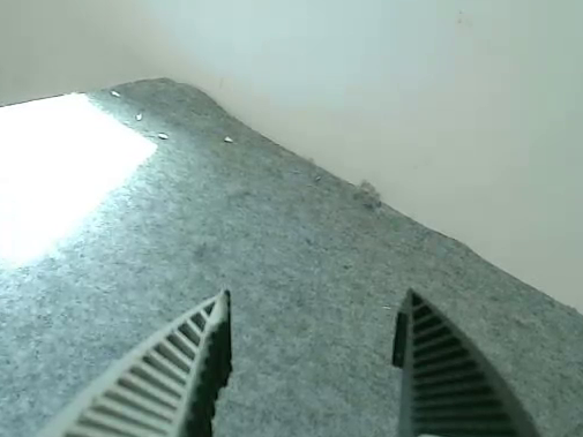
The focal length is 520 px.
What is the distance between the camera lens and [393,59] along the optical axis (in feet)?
1.628

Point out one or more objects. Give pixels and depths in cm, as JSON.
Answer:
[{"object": "pale wall", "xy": [440, 83], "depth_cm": 48.2}]

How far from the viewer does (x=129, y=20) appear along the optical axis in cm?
64.3

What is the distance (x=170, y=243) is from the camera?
36.8cm

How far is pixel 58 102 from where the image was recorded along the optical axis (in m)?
0.475

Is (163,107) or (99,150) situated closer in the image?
(99,150)

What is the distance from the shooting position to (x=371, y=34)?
0.498 m

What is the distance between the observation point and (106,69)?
694 millimetres

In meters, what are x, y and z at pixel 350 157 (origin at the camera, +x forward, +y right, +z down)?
(0.557, 0.063, -0.065)

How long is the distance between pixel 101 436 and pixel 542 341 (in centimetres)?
43.1

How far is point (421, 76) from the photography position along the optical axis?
0.489 m

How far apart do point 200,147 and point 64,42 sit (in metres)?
0.355

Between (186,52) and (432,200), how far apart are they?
33.2 cm

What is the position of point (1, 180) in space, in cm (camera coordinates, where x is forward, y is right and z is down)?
(36.1, -20.1, -2.6)

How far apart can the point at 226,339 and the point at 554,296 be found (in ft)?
1.531

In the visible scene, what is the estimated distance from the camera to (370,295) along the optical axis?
39.6cm

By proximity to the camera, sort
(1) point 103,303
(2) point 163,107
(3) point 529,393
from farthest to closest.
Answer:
(2) point 163,107
(3) point 529,393
(1) point 103,303

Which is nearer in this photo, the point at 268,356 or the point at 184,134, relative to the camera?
the point at 268,356
